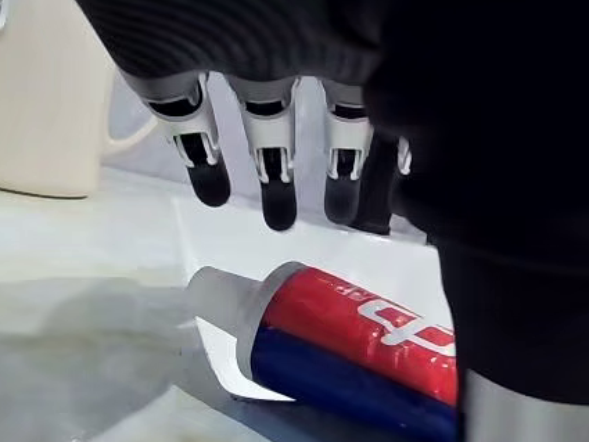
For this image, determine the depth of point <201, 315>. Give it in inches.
6 inches
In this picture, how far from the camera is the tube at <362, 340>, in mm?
125 millimetres
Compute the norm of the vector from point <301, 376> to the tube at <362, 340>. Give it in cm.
2 centimetres
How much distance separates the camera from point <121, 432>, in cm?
12 centimetres
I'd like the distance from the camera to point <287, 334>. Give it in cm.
13 centimetres
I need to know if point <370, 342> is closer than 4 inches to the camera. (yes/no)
no
